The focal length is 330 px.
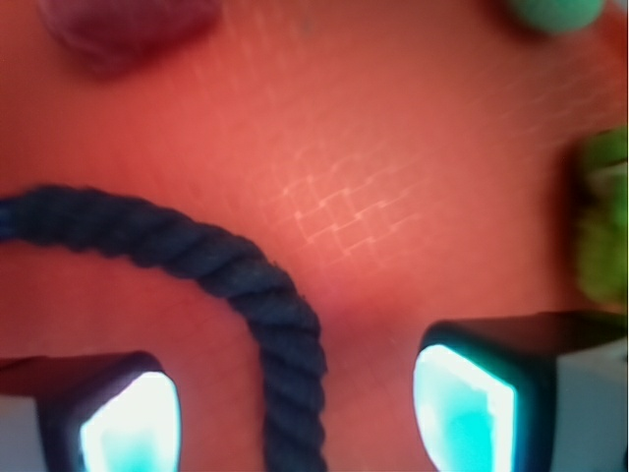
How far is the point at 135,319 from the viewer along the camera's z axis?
9.8 centimetres

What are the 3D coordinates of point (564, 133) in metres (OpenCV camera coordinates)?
(0.096, -0.039, 0.109)

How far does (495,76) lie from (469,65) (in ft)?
0.03

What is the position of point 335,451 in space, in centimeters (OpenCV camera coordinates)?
(1.2, 7.0, 10.4)

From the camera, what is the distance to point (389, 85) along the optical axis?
4.06 inches

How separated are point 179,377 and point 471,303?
0.321ft

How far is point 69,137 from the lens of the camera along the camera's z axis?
0.313 feet

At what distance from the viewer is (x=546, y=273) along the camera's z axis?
109 millimetres

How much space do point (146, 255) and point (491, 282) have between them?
11.1cm

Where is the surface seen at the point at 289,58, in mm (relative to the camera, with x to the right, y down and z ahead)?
(-3, -58, 100)

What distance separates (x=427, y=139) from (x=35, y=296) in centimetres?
13.4

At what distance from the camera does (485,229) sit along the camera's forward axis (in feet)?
0.35

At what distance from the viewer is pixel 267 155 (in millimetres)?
100

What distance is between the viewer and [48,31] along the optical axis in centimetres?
9.4

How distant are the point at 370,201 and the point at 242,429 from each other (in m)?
0.08

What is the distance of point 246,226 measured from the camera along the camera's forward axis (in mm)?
100

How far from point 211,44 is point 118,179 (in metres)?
0.05

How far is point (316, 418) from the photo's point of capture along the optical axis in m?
0.10
